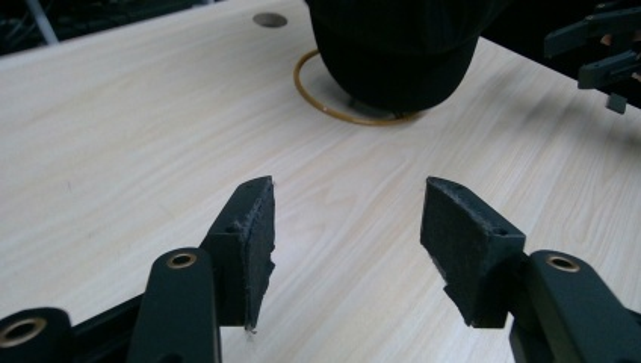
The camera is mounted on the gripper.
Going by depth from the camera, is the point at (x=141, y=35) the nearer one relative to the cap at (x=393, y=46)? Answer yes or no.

No.

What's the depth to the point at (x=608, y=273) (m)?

Roughly 0.263 meters.

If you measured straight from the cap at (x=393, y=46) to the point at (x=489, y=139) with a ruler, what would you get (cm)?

Roughly 17.6 centimeters.

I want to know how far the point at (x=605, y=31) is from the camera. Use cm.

Roughly 33.5 centimeters.

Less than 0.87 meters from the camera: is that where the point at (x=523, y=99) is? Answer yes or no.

Yes.

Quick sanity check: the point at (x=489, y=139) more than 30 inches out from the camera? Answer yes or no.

No.

